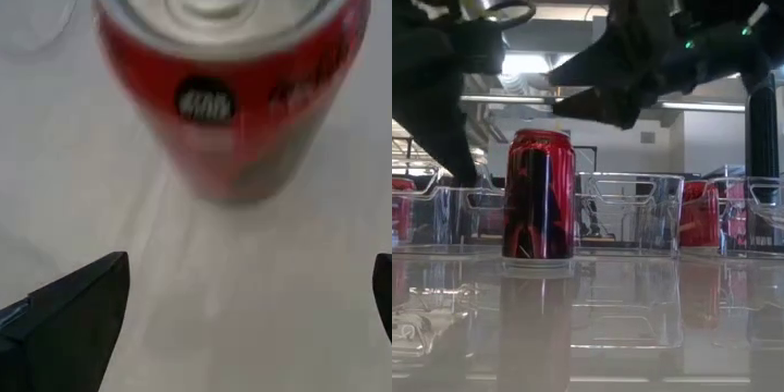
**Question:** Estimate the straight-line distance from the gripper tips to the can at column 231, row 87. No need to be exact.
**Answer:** 5 cm.

